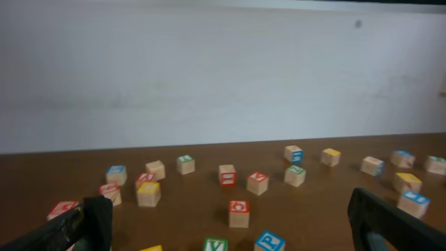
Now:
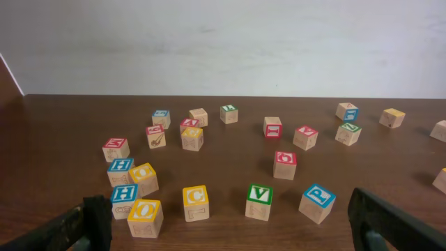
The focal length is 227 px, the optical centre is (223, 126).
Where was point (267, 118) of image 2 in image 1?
[221, 167]
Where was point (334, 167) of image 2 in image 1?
[285, 210]
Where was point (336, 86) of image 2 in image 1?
[283, 130]
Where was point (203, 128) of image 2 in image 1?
[159, 182]
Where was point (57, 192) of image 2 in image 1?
out of view
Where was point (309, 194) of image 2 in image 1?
[260, 242]
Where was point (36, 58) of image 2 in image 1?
out of view
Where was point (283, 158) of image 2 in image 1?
[237, 207]
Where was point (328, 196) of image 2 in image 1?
[278, 241]
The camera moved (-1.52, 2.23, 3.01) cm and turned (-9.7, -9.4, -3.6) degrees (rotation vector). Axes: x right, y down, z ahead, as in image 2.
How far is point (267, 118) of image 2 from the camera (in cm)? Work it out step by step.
In image 1: (221, 167)
Lens distortion: small
With the camera's turn undone = (221, 167) rotated by (9.7, 9.4, 3.6) degrees = (257, 129)
Shift in y = 129 - 118 = 11 px
Pixels from centre = 129 - 126 = 3 px
Depth = (focal length * move down - pixels from centre * move ahead) / shift = (227 * 2.23 - 3 * 3.01) / 11 = (506.21 - 9.03) / 11 = 497.18 / 11 = 45.2 cm
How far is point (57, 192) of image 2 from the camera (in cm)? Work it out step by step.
In image 1: out of view, so can't triangulate
Depth: about 32.1 cm
